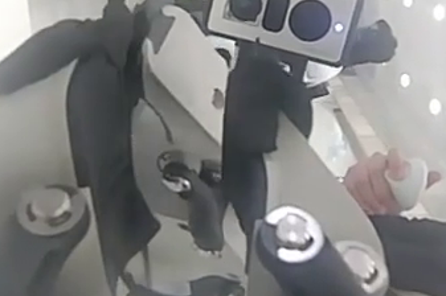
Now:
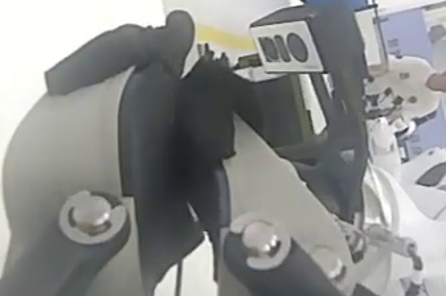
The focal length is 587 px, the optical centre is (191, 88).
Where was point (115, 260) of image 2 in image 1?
moved
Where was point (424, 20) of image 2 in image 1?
out of view
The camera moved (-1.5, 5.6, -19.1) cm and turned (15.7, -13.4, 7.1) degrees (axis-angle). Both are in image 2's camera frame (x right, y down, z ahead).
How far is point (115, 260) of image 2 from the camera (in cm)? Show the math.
Match in image 1: it moved, so can't triangulate
Estimated depth ~ 9.2 cm
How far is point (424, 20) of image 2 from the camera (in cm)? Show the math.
Match in image 1: out of view, so can't triangulate
Estimated depth ~ 635.4 cm
